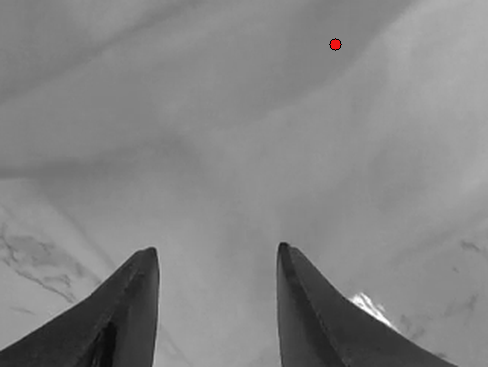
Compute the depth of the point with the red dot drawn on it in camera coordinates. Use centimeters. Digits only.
16.9
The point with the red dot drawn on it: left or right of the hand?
right
